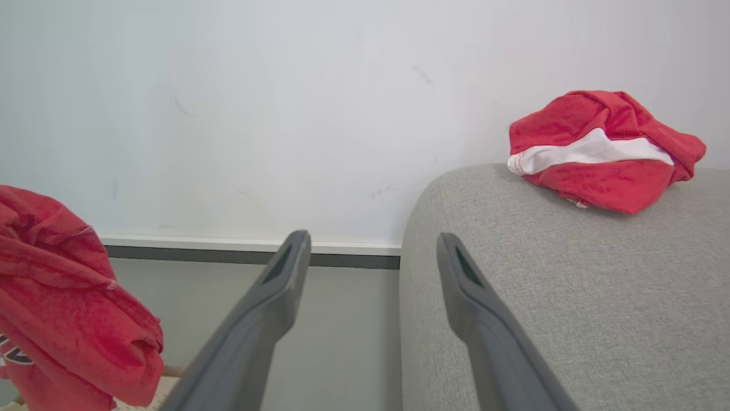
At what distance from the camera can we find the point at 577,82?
51.8 centimetres

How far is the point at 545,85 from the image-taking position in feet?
1.72

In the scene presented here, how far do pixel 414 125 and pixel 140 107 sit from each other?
19.85 inches

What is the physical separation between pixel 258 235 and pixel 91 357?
464 millimetres

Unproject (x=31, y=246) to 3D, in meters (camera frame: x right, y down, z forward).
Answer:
(-0.271, 0.033, 0.252)

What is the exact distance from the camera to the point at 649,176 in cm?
28.4

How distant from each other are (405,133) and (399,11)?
19.1 cm

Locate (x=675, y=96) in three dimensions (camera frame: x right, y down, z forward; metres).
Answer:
(0.536, -0.190, 0.511)

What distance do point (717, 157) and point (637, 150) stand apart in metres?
0.50

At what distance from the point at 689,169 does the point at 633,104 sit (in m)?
0.09

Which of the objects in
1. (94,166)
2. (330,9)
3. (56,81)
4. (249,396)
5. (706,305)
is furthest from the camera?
(94,166)

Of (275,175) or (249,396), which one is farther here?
(275,175)

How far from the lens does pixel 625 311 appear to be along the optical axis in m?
0.21

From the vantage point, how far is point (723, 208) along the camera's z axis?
0.954 ft

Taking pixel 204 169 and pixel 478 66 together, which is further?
pixel 204 169

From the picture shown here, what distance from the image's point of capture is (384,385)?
52.7 cm

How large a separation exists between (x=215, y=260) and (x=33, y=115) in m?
0.45

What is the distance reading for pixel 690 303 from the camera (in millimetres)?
205

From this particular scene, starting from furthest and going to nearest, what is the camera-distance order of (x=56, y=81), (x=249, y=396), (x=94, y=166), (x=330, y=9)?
(x=94, y=166) → (x=56, y=81) → (x=330, y=9) → (x=249, y=396)

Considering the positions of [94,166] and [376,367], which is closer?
[376,367]

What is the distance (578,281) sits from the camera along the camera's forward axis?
0.24m

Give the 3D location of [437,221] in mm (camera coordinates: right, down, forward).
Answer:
(87, 19, 380)

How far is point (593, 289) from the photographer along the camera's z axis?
23.2cm
